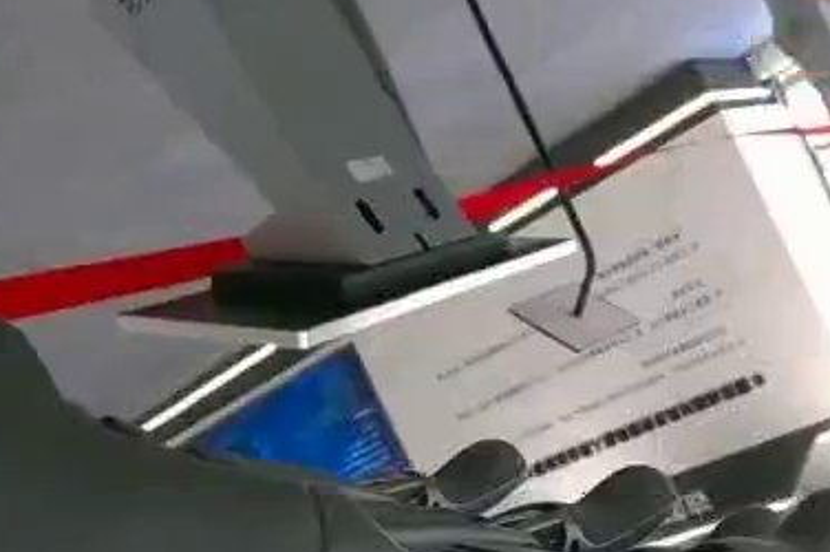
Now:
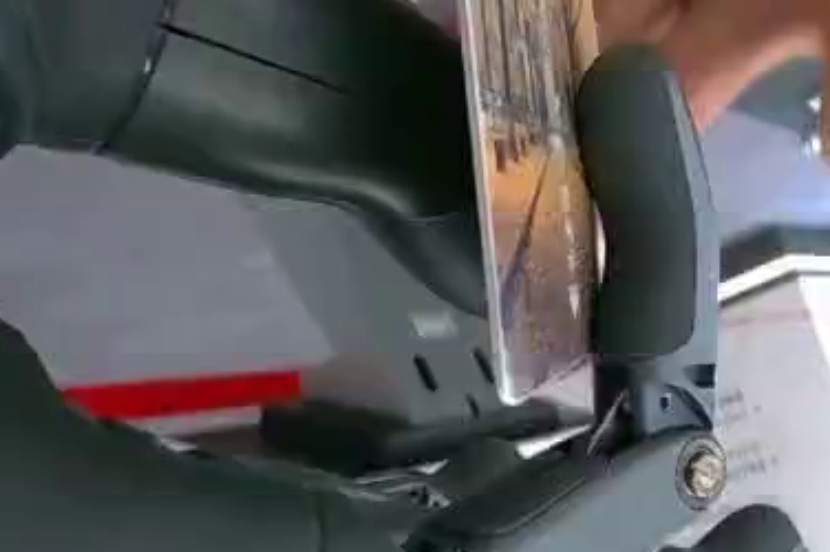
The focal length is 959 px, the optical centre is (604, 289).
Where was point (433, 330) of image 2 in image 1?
[372, 175]
